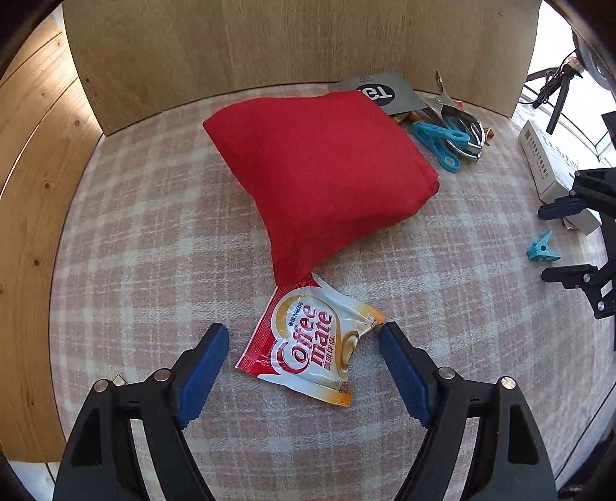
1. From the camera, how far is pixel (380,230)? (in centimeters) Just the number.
13.4
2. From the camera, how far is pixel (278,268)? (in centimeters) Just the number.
9.9
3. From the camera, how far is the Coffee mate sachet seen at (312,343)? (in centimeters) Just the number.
11.1
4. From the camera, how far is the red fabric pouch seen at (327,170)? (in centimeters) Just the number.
9.8
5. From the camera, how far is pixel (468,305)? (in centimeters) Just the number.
12.0
